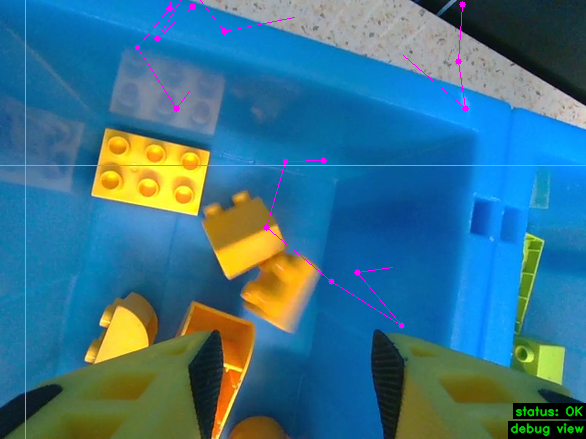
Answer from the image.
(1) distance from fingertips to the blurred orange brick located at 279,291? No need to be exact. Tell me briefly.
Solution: 64 mm.
